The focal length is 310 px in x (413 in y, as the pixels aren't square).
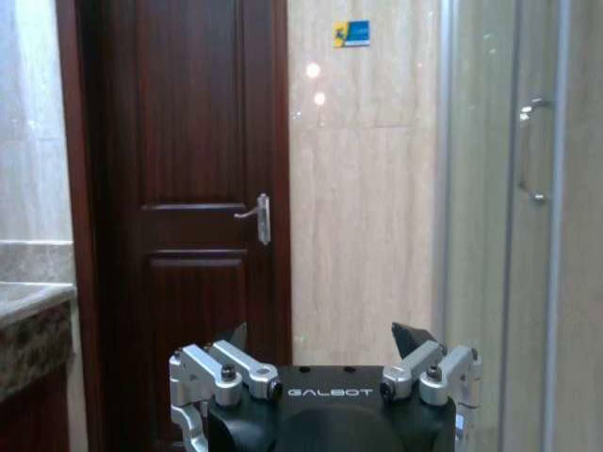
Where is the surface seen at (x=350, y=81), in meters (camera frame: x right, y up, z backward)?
(0.167, 0.395, -1.072)

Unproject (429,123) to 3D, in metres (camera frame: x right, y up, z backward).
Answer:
(0.442, 0.282, -1.068)

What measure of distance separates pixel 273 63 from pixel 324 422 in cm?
107.5

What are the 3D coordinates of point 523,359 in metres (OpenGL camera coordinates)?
(0.497, -0.219, -0.681)

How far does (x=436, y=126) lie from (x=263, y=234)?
0.707m

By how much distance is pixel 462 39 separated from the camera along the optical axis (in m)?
0.976

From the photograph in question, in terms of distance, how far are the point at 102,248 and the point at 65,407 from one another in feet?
1.665

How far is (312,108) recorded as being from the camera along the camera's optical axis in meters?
1.086

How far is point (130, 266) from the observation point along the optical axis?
127.0 cm

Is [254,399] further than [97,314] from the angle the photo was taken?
No

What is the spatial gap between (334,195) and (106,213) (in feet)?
3.018

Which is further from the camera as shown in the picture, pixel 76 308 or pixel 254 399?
pixel 76 308

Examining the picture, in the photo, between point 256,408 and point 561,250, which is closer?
point 256,408

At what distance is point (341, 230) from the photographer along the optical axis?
1.113 m

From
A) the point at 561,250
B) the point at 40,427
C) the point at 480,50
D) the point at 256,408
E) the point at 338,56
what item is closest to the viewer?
the point at 256,408

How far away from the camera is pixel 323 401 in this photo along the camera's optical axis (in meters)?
0.124

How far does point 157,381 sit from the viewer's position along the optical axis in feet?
4.309

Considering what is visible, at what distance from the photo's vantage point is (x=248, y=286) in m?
1.253

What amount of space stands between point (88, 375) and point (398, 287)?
123.4 cm

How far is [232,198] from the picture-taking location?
1.229 meters

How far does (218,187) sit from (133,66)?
0.493 m

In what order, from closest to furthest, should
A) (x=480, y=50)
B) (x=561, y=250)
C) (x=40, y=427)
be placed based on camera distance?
1. (x=561, y=250)
2. (x=480, y=50)
3. (x=40, y=427)

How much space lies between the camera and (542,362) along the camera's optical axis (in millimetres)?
638
